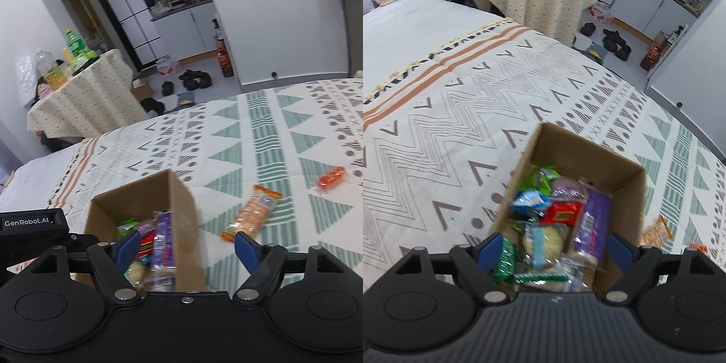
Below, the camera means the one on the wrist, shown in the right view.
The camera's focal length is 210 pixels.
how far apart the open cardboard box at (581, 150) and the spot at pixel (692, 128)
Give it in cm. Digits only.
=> 150.2
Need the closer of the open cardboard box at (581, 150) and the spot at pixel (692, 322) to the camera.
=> spot at pixel (692, 322)
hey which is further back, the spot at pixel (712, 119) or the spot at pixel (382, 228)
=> spot at pixel (712, 119)
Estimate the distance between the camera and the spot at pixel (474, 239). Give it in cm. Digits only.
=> 25.4
